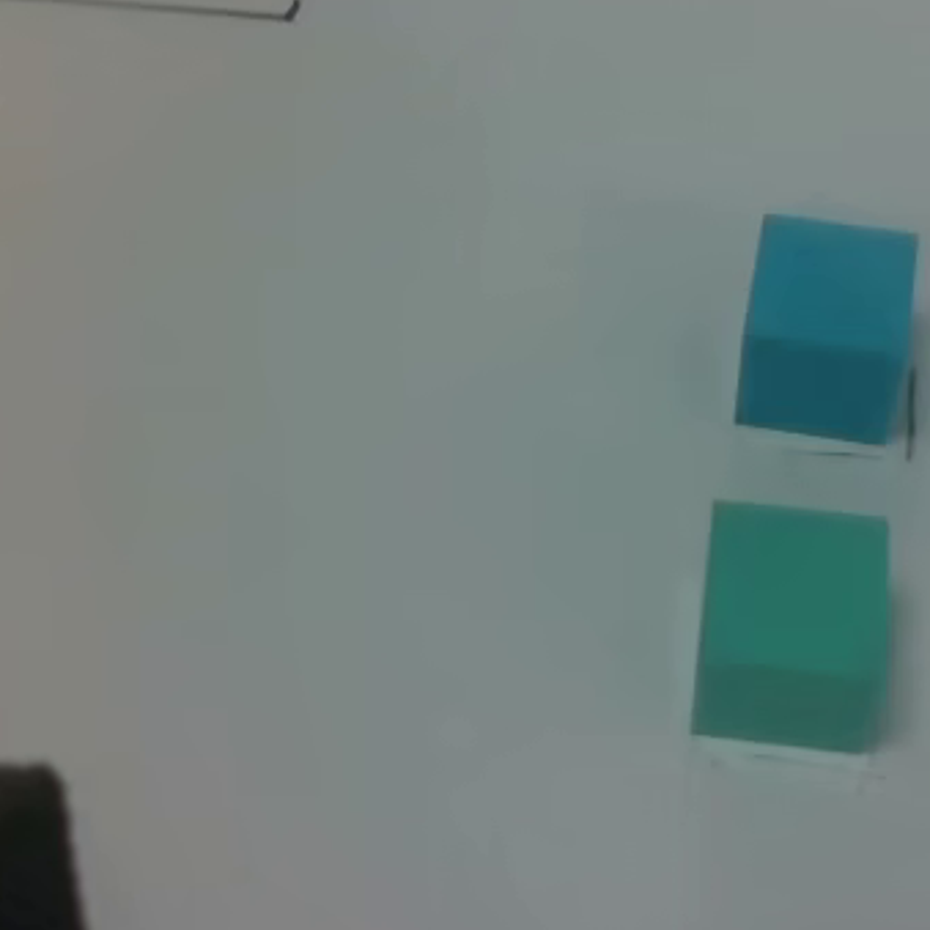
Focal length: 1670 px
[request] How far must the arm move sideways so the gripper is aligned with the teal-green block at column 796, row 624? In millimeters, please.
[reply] 50 millimeters right to line up with the teal-green block at column 796, row 624.
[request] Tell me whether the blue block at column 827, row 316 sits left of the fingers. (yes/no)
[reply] no
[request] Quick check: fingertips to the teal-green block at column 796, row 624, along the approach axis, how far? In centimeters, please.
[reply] The teal-green block at column 796, row 624: 21.4 centimeters.
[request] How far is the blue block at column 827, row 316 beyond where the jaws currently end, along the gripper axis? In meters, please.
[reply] The blue block at column 827, row 316: 0.288 meters.
